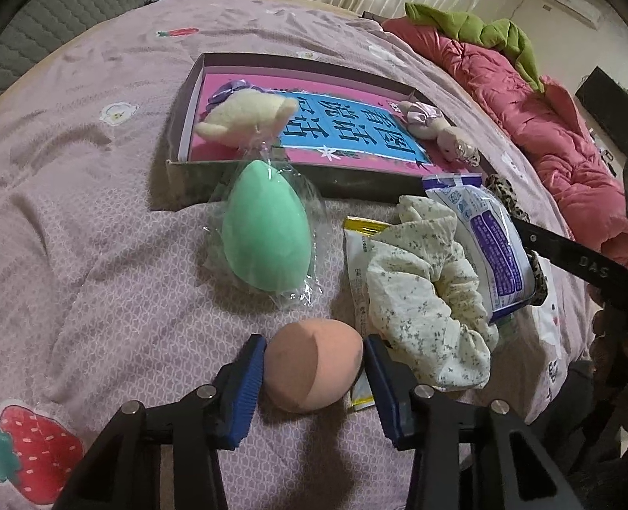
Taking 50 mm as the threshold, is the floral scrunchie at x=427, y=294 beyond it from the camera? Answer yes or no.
yes
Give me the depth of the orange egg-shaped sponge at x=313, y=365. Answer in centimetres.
9.2 cm
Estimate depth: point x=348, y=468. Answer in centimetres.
9.7 cm
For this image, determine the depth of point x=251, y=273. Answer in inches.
4.3 in
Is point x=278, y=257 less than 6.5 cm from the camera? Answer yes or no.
no
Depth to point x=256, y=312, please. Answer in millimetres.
123 mm
